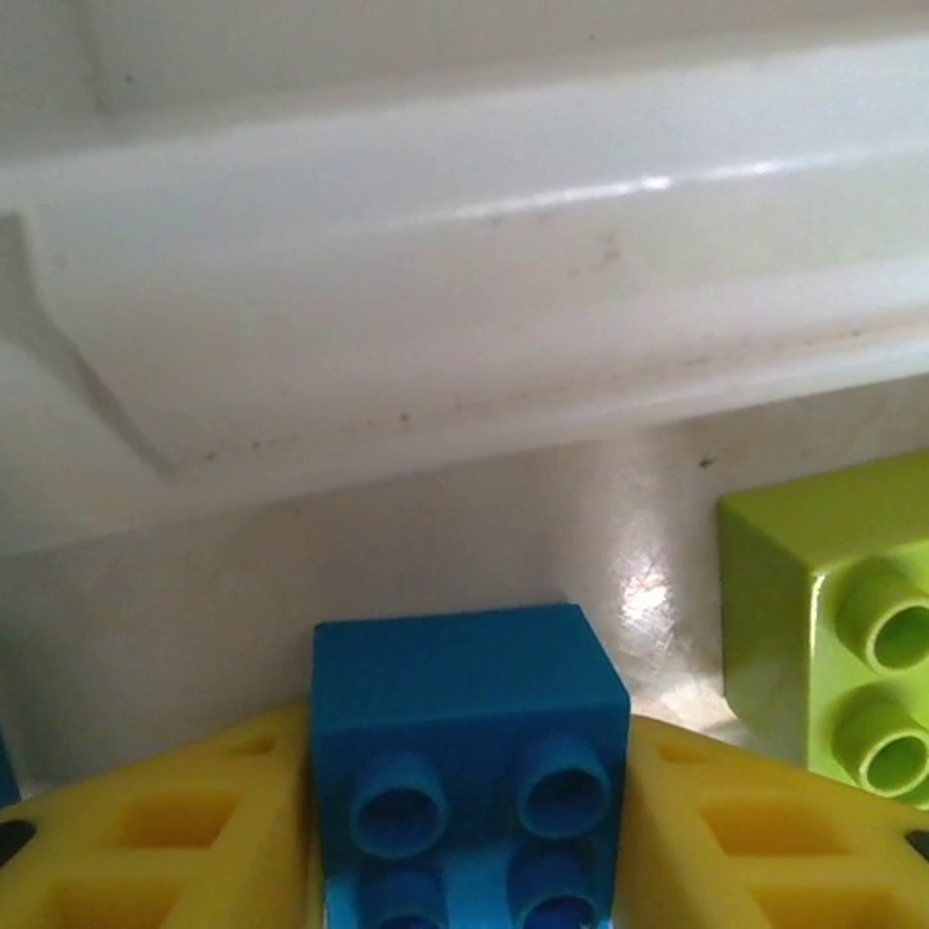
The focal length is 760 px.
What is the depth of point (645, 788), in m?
0.07
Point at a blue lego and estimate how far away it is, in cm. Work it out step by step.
Pixel: (469, 734)
Edge pixels: (314, 767), (624, 767)
Apparent size = 624 − 314 = 310 px
Actual size ≈ 3.1 cm
Depth = focal length × actual size / apparent size = 760 × 3.1 / 310 = 7.6 cm
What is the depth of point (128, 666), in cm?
8.7
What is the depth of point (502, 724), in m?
0.07
